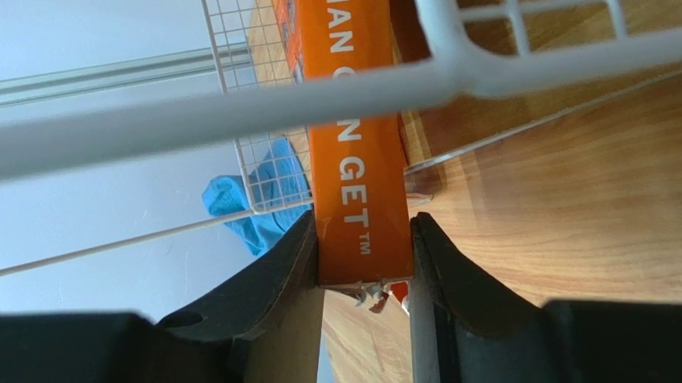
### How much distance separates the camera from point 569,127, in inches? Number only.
5.8

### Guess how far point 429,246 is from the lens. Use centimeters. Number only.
11.3

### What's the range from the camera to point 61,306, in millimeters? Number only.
755

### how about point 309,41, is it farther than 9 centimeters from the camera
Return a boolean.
True

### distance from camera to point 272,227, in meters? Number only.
0.609

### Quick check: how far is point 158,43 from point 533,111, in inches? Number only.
29.0

